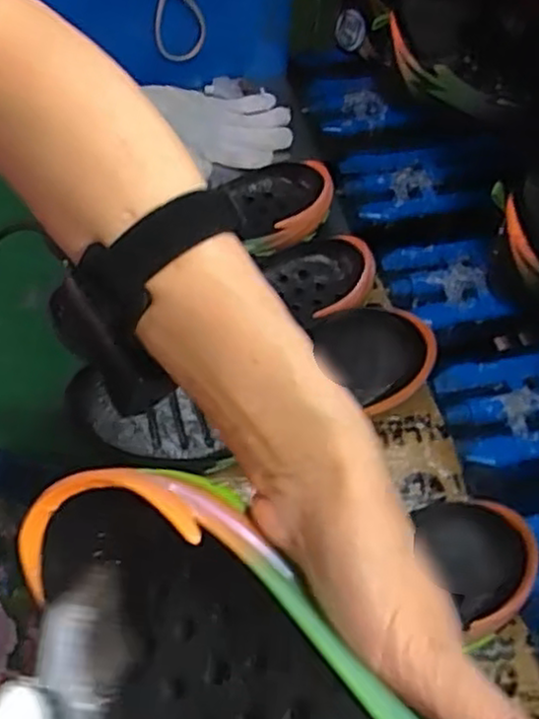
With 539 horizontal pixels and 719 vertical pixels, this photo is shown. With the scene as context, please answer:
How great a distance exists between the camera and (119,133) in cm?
26.3

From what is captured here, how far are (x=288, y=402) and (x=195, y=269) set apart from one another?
0.06 m

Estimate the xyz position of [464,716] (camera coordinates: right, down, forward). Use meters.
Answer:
(0.050, 0.092, 0.211)

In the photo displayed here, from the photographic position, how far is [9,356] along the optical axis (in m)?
1.47

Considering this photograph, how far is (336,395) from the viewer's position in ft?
0.85

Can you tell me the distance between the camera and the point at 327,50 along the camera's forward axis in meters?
0.89

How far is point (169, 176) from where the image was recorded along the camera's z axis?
268 millimetres

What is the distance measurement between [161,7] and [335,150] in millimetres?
258

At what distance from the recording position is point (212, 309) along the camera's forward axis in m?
0.26

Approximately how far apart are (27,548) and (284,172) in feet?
1.67

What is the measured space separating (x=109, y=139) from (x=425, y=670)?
20.4 cm

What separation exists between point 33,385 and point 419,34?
3.507ft

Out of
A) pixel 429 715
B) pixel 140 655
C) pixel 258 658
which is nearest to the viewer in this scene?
pixel 429 715

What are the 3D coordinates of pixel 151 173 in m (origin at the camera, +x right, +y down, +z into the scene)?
(-0.046, -0.073, 0.265)

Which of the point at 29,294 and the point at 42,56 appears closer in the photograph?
the point at 42,56

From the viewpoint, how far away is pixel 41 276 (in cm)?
139.1

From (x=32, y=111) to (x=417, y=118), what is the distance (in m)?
0.68

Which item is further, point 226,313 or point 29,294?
point 29,294

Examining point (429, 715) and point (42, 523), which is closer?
point (429, 715)

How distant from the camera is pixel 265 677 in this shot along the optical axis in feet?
0.81

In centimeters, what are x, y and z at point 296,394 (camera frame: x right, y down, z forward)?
(0.8, 1.1, 25.9)

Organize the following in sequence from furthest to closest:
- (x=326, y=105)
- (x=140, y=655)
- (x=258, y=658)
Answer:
(x=326, y=105)
(x=140, y=655)
(x=258, y=658)

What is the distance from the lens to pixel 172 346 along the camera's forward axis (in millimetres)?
272
